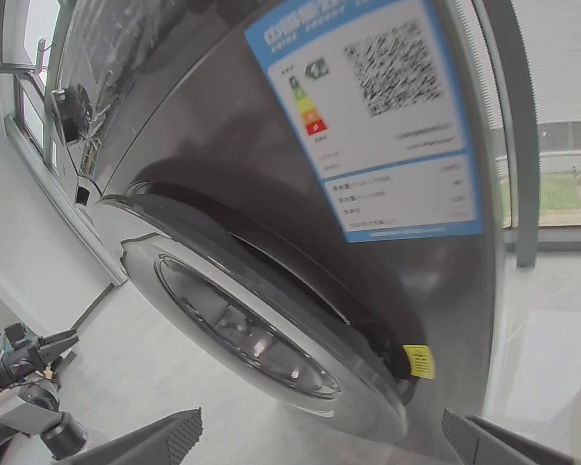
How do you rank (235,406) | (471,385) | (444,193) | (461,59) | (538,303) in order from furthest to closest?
(235,406) > (538,303) > (471,385) > (444,193) > (461,59)

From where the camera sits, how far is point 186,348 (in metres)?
1.228

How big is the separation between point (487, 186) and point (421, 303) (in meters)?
0.077

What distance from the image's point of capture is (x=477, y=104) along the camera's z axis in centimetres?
7.1

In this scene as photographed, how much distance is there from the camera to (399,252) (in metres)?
0.121

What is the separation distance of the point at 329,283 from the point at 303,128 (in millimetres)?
92

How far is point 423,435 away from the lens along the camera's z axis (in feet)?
0.936

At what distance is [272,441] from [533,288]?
915 millimetres

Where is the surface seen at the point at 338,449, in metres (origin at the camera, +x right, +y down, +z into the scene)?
(0.110, 0.535, 0.501)

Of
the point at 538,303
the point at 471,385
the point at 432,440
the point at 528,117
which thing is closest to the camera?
the point at 471,385

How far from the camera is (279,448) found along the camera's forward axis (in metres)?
0.573

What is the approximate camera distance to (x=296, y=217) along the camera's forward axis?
0.471 ft

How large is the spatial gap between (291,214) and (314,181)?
28 millimetres

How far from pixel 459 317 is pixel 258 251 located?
124 millimetres

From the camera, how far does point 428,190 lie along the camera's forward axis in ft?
0.311

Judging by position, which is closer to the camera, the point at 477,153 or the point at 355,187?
the point at 477,153

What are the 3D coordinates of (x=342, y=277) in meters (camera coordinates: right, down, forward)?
(0.032, 0.027, 0.156)

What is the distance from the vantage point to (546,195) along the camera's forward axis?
0.619m

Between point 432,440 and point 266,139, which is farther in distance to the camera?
point 432,440

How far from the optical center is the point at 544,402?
33.2 centimetres

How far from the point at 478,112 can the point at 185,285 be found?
1.389ft

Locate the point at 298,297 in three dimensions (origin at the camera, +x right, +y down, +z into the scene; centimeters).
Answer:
(0.4, 3.7, 14.4)
